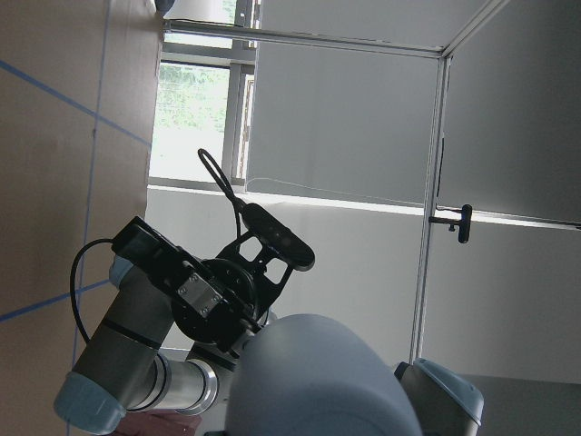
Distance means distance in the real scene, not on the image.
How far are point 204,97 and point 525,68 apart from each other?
195.7cm

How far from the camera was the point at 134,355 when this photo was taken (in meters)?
0.472

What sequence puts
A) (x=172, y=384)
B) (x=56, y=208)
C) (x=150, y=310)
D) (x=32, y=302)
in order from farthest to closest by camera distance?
(x=56, y=208)
(x=32, y=302)
(x=172, y=384)
(x=150, y=310)

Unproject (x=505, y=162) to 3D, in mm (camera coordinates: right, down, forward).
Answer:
(1271, -342, 2494)

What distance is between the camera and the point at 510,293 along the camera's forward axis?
2.518 m

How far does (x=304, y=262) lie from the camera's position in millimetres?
401

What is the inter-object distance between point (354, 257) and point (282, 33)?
147.9 centimetres

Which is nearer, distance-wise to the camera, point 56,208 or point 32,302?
point 32,302

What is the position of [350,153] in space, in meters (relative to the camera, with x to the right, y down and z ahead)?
(0.357, -0.395, 2.494)

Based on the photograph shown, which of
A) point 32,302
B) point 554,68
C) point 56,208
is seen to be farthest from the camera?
point 554,68

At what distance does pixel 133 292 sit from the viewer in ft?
1.607

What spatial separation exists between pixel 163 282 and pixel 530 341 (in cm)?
281.3

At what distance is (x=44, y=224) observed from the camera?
0.794m

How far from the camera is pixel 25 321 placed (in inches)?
30.01

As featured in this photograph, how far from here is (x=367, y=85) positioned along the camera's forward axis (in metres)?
2.464

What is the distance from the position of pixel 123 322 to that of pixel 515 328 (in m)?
2.627

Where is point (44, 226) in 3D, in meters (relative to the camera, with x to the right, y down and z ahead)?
(-0.463, 0.013, 0.791)

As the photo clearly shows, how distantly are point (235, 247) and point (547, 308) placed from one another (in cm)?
268.6

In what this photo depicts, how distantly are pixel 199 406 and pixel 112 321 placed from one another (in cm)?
23.8

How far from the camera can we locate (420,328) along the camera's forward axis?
1.361 meters

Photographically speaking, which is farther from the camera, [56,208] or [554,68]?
[554,68]

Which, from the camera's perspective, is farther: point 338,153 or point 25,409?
point 338,153

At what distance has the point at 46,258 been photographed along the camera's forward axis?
2.670 feet
